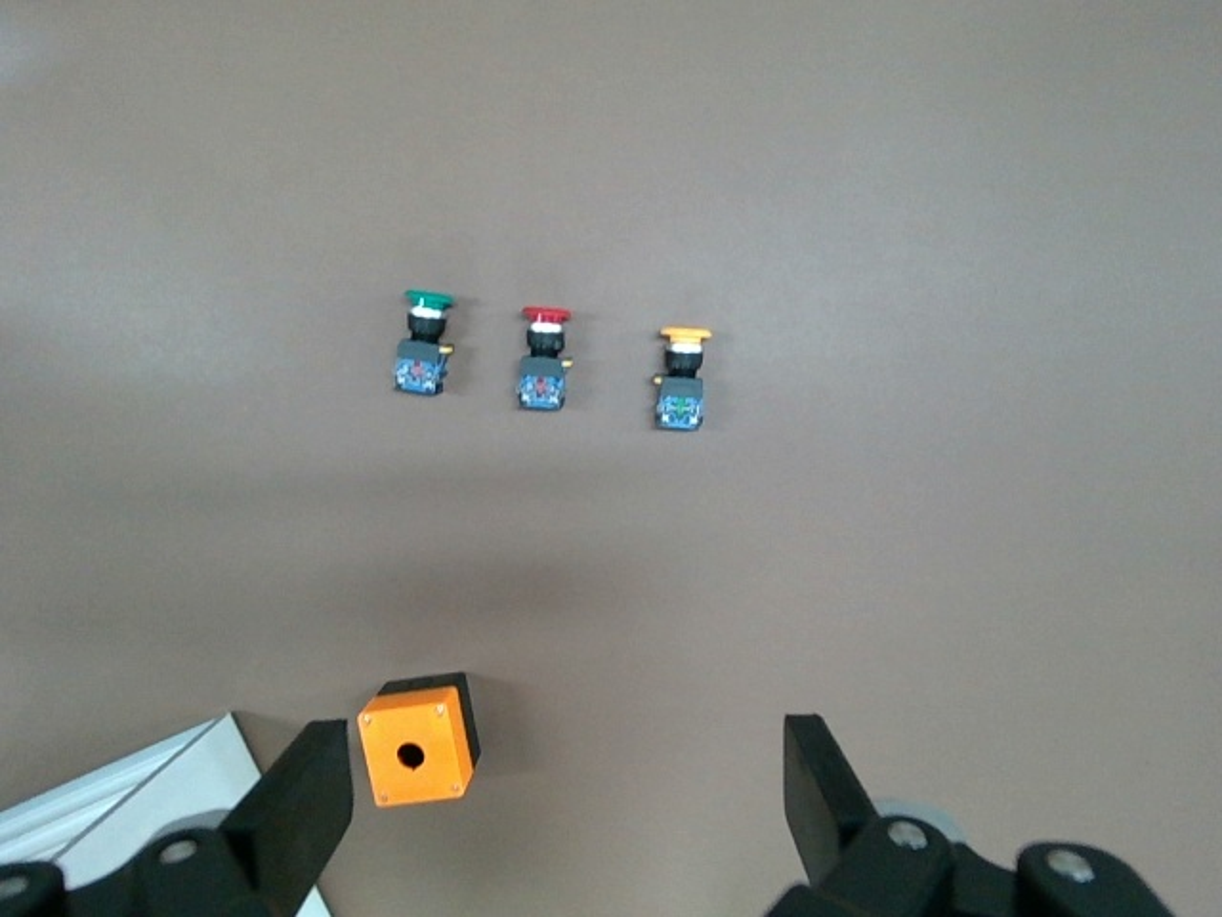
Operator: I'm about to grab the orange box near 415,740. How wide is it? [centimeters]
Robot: 8.5
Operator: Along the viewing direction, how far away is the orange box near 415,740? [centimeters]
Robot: 56.6
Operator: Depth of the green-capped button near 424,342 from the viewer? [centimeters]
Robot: 56.6
